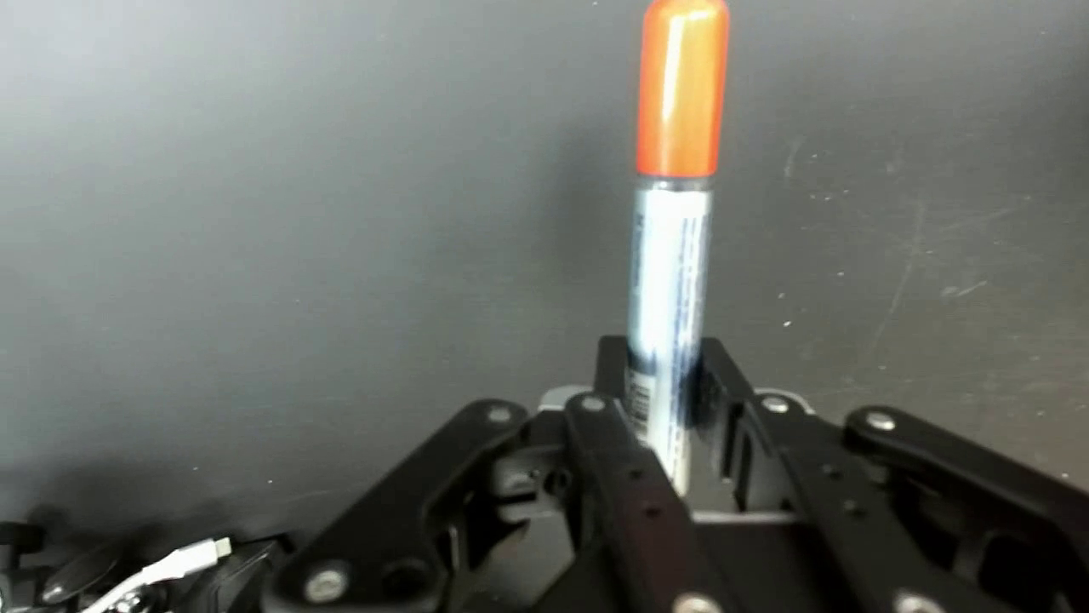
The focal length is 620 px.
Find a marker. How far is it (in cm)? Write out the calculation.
Location: (659, 245)
Edges: (633, 242), (707, 247)
Size in the image = √((707 - 633)² + (247 - 242)²) = 74 px
Physical size ≈ 1.8 cm
Distance = focal length × physical size / size in the image = 620 × 1.8 / 74 = 15.1 cm
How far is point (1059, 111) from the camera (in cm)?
22.6
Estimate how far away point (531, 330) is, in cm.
25.7
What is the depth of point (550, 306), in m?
0.253
